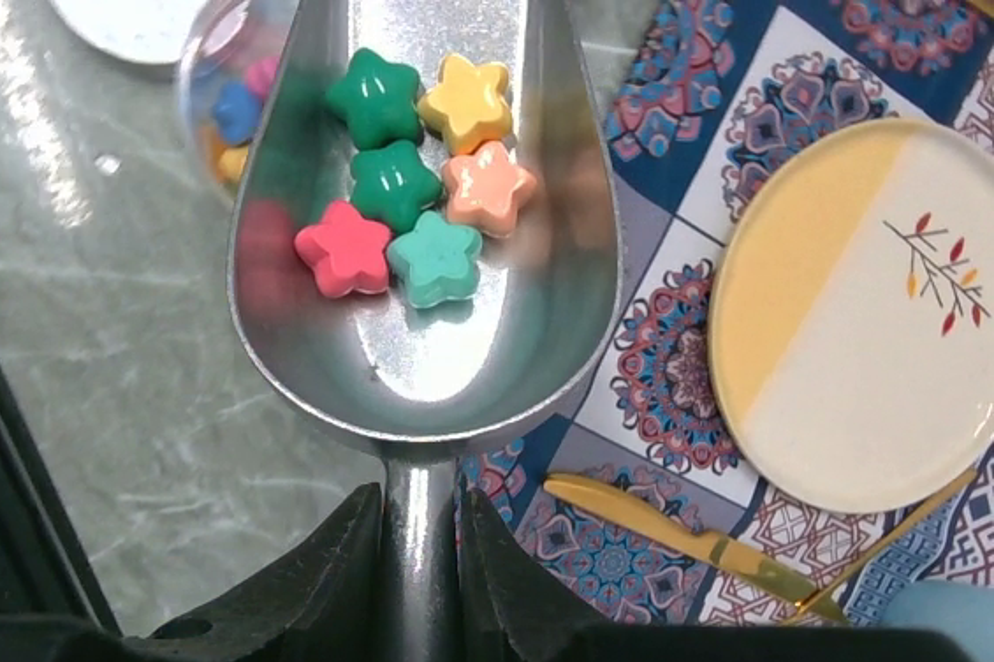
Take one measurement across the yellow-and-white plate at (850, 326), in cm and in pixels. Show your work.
Real span ≈ 20.2 cm
Edges: (851, 129), (851, 511)
Apparent span = 511 − 129 = 382 px
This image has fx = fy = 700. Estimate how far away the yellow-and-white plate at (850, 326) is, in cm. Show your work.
Distance = focal length × real span ÷ apparent span = 700 × 20.2 ÷ 382 = 37.0 cm
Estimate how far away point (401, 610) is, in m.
0.118
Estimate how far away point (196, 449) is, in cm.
31.8
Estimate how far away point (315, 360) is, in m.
0.147
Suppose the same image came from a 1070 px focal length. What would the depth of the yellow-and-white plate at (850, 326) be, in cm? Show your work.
Distance = focal length × real span ÷ apparent span = 1070 × 20.2 ÷ 382 = 56.6 cm
